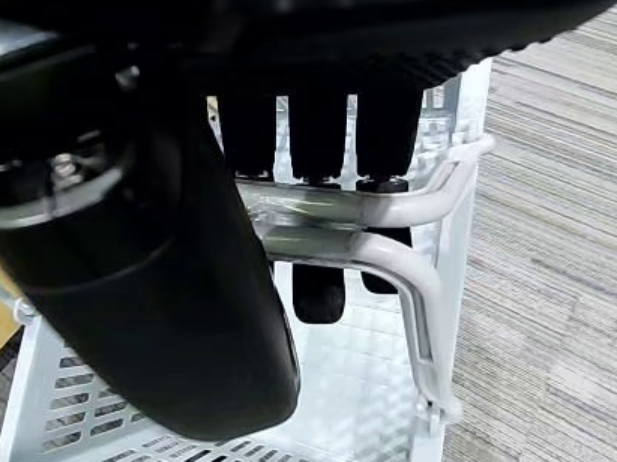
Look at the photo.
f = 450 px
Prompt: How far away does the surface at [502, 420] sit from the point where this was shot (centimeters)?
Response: 58.5 centimeters

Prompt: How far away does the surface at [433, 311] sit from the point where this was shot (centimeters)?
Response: 10.9 centimeters

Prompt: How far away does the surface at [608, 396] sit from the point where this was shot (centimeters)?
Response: 59.5 centimeters

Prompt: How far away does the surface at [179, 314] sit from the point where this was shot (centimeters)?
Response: 6.6 centimeters

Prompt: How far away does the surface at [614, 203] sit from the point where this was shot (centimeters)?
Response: 75.8 centimeters

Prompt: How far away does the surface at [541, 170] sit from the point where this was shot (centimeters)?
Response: 80.6 centimeters

